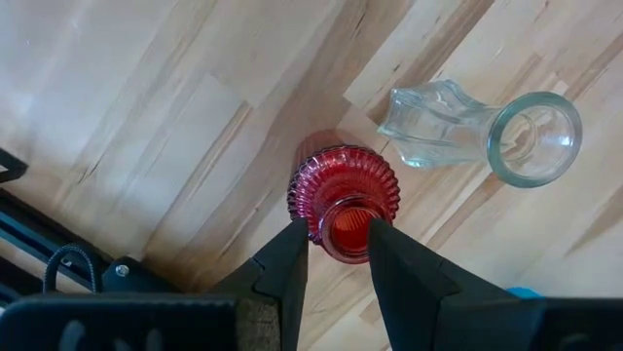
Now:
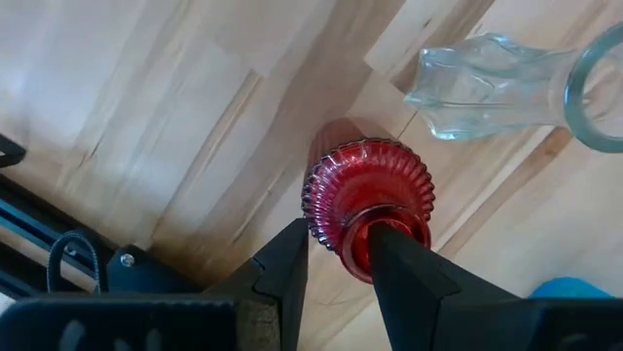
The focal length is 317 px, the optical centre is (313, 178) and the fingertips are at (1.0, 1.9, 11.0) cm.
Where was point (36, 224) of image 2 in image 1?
[35, 237]
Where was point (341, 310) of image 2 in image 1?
[319, 319]
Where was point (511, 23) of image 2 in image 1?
[466, 73]
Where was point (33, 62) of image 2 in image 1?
[41, 87]
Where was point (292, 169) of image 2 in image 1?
[277, 189]
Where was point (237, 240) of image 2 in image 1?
[225, 253]
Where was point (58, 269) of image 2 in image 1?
[55, 279]
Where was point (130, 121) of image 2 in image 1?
[131, 142]
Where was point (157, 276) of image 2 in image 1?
[149, 285]
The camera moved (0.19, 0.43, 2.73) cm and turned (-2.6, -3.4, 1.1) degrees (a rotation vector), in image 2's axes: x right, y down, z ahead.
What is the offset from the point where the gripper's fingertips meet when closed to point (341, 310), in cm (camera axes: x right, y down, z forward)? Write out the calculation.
In image 1: (319, 319)
Lens distortion: small
With the camera's turn undone = (319, 319) rotated by (2.6, 3.4, -1.1) degrees = (340, 302)
Shift in y = 302 - 310 = -8 px, too small to triangulate
Estimated depth ≈ 25.8 cm
Right of the camera = (x - centre x) * depth / focal length = (341 - 313) * 25.8 / 317 = 2.3 cm
Down from the camera = (y - centre y) * depth / focal length = (310 - 178) * 25.8 / 317 = 10.7 cm
From the fingertips = (right, down, depth) - fingertips = (2.3, 10.7, 25.8) - (1.0, 1.9, 11.0) = (1.3, 8.8, 14.8) cm
Would the fingertips close on that exact spot? no
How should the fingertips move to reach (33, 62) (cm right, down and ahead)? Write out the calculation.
In image 1: (41, 87)
Lens distortion: small
With the camera's turn undone = (41, 87) rotated by (2.6, 3.4, -1.1) degrees = (67, 81)
Shift in x = 67 - 33 = 34 px
Pixels from centre = 67 - 313 = -246 px
Depth = (focal length * move right - pixels from centre * move ahead) / shift = (317 * 0.19 - (-246) * 2.73) / 34 = (60.23 - (-671.58)) / 34 = 731.81 / 34 = 21.5 cm
Right of the camera ≈ -19.3 cm
Down from the camera ≈ -7.9 cm
From the fingertips = (right, down, depth) - fingertips = (-19.3, -7.9, 21.5) - (1.0, 1.9, 11.0) = (-20.3, -9.8, 10.5) cm
Would the fingertips close on that exact spot? no
